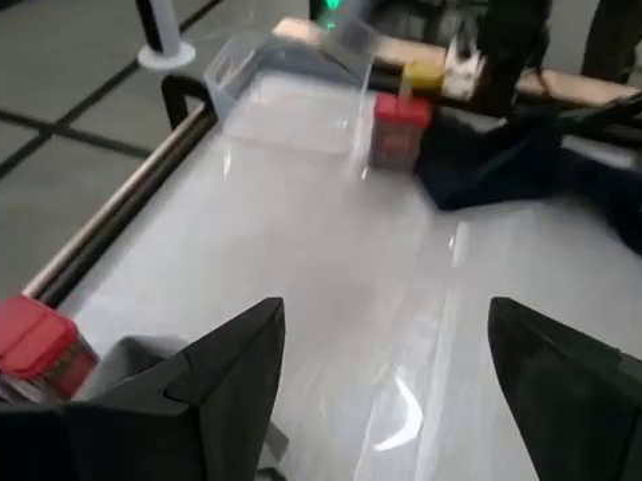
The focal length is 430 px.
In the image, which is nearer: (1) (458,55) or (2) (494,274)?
(2) (494,274)

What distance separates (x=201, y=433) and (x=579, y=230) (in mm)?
532

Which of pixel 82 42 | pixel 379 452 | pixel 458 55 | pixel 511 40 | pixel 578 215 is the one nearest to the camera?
pixel 379 452

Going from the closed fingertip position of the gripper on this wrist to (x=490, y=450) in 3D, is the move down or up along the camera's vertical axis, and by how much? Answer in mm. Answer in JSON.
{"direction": "down", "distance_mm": 149}

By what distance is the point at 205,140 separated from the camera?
0.582m

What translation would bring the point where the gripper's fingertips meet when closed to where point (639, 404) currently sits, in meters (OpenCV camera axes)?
(0.026, 0.002, -0.053)

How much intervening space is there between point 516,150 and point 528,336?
468 millimetres

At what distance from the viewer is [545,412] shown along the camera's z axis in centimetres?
7.8

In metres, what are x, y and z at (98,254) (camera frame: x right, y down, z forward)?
(-0.228, 0.015, 0.460)

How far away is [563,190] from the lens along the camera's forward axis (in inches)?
20.01

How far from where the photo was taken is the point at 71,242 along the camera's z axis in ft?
1.520

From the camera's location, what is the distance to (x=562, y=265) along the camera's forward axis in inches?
17.80

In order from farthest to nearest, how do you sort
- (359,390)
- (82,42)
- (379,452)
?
(82,42), (359,390), (379,452)

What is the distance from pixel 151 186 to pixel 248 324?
47.3 centimetres

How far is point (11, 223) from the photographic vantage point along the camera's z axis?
5.250 ft

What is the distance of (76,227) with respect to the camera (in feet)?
5.225

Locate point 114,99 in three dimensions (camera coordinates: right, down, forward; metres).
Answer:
(-0.970, -0.666, 2.113)

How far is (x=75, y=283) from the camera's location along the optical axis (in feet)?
1.439

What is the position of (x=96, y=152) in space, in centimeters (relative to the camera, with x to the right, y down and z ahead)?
(-92.4, -36.2, 185.9)

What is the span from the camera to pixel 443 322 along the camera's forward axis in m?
0.409

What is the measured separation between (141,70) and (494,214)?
2270mm

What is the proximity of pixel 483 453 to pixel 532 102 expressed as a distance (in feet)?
1.739

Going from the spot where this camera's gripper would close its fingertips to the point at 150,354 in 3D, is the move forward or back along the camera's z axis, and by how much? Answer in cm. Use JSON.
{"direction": "forward", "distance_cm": 19.9}

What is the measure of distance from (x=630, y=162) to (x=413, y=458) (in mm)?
509

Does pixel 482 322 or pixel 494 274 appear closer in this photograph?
pixel 482 322

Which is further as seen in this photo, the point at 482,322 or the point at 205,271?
the point at 205,271

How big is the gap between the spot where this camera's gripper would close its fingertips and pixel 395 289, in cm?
33.2
